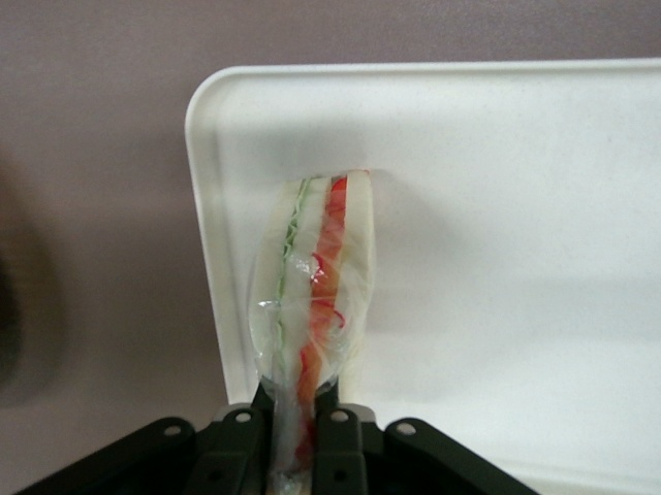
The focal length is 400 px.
### From where the camera stands, is point 115,416 or the sandwich at 315,299 closer?
the sandwich at 315,299

### Does point 584,385 lie farther from the camera than point 327,124? Answer yes or no.
yes

### With point 476,461 as zero, what's the depth of point 367,98? Measure in inches.
about 4.2 inches

### How far back from the lens is point 189,119? Measure in inches.
about 8.4 inches

### Tell me the distance between the camera and point 372,166. Measure in inches.
about 8.4 inches

